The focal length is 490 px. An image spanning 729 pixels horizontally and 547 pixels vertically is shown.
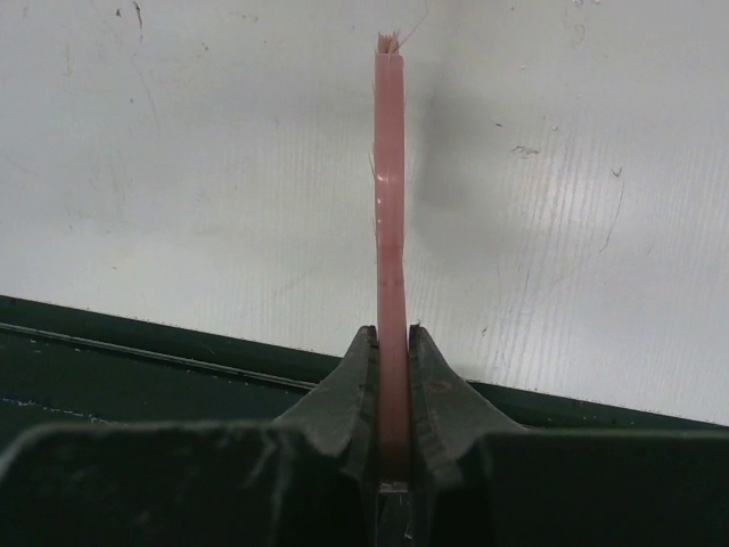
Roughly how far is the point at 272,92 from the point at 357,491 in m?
0.344

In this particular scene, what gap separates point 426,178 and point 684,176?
16.5 cm

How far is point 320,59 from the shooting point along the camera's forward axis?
1.110 ft

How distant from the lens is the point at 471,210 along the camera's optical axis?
0.333 m

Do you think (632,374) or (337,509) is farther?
(632,374)

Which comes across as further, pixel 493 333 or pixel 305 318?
pixel 305 318

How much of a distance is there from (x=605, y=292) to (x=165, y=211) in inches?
12.99

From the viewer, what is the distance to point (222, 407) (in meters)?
0.420

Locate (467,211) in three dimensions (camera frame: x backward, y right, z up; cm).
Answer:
(-33.4, 7.0, 4.3)

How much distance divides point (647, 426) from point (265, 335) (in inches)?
11.43

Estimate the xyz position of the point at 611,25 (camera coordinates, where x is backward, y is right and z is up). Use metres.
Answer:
(-0.291, 0.151, 0.153)

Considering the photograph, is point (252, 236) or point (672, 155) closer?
point (672, 155)

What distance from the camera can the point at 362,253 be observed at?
358 millimetres

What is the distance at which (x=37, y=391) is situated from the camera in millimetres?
463

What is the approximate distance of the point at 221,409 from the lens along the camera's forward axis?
421 millimetres

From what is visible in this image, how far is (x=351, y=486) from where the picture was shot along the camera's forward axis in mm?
47

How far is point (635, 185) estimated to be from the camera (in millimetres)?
305

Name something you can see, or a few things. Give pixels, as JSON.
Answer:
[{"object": "brush", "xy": [391, 171]}]
